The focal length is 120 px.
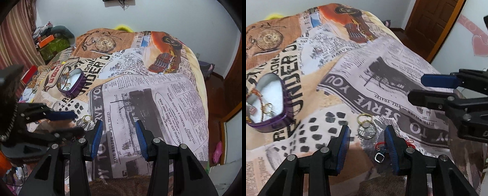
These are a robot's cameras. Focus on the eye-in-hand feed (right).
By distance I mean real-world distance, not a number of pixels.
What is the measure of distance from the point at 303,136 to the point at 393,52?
0.906ft

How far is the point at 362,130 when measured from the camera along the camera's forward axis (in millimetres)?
130

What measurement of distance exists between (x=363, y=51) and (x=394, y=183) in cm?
24.1

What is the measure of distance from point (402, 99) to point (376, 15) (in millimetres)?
1761

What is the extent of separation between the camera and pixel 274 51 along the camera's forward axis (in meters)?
0.306

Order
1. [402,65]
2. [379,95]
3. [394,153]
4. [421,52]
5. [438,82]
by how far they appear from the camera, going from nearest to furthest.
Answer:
[394,153]
[438,82]
[379,95]
[402,65]
[421,52]

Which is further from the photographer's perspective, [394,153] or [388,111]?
[388,111]

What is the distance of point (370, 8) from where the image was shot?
1.256m

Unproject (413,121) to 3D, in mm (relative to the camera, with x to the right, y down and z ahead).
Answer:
(62, 31, 142)

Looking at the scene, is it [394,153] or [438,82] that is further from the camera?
[438,82]

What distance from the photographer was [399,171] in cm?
6.3

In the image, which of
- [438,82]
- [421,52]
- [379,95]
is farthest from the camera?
[421,52]

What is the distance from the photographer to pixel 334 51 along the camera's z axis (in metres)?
0.225

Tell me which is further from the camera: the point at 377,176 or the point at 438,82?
the point at 438,82

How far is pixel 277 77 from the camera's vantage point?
0.498 ft

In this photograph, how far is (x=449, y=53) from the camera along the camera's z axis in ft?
2.841

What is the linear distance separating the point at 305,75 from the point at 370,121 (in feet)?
0.509

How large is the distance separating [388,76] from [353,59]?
0.072 meters

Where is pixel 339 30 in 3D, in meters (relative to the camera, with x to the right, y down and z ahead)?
(-0.095, -0.235, 0.342)

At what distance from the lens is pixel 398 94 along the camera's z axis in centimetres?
17.4

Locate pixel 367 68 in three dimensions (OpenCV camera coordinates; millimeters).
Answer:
(1, -52, 201)

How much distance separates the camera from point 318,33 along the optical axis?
0.287m

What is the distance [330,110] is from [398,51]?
9.94 inches
